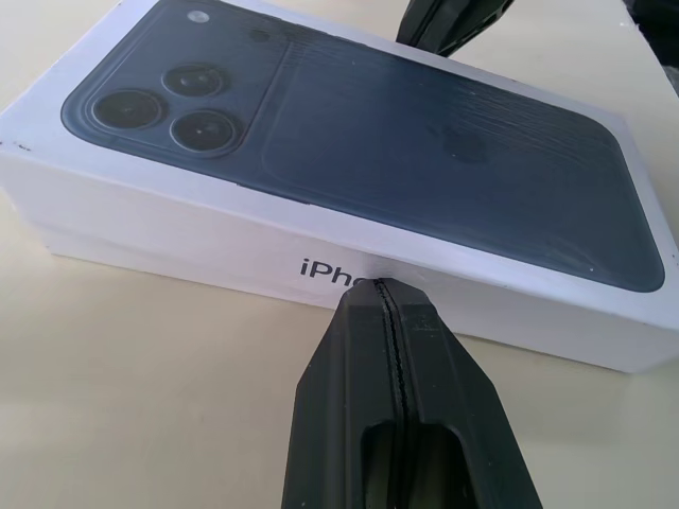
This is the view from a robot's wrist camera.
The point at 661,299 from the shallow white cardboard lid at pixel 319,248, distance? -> 8.6 cm
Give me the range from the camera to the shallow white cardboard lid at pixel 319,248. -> 9.3 cm
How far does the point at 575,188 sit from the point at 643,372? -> 6.4 cm
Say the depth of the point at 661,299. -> 10.2 cm
